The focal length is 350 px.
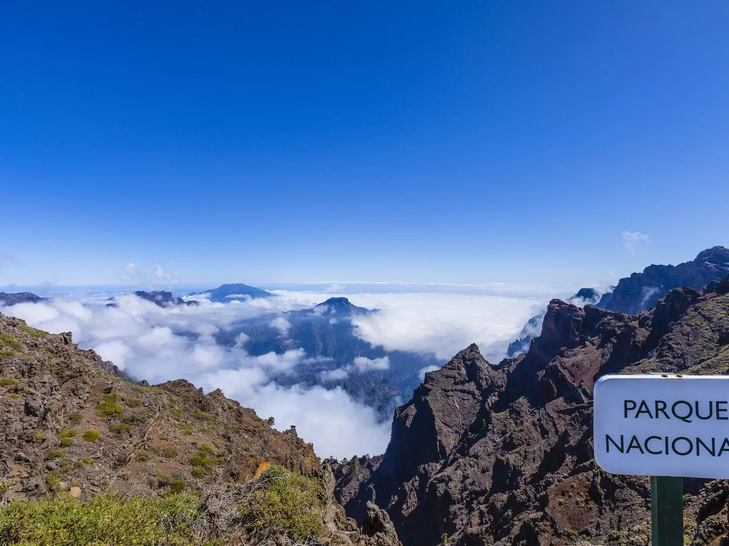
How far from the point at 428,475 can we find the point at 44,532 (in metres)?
76.2

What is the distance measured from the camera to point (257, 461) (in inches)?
1101

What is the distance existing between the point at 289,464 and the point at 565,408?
1996 inches

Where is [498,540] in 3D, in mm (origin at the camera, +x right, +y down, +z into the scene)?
(14984, 29747, 38388)

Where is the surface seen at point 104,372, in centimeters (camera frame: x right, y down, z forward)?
(-2152, 833, 3033)

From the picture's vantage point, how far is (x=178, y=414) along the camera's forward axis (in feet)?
97.9

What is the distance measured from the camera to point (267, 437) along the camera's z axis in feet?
113

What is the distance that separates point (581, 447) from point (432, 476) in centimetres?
3631

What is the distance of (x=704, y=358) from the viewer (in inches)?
1829

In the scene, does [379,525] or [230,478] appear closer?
[379,525]

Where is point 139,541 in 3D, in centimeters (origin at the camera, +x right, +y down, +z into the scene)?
(-507, 609, 822)

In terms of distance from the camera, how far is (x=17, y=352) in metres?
20.7

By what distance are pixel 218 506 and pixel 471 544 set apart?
150ft

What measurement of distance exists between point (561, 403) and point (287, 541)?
205 feet

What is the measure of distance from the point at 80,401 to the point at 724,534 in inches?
1408

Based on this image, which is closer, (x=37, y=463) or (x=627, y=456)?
(x=627, y=456)

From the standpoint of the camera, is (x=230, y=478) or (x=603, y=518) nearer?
(x=230, y=478)

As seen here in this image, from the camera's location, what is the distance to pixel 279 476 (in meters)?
15.7

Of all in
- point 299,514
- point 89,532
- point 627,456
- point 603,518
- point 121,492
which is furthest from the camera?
point 603,518

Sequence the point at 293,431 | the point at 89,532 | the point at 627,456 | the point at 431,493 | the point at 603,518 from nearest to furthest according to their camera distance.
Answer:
the point at 627,456
the point at 89,532
the point at 603,518
the point at 293,431
the point at 431,493

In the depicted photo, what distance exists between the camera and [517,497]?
42511 mm

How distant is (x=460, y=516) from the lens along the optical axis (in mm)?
54824

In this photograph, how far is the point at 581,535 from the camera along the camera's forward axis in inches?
1183
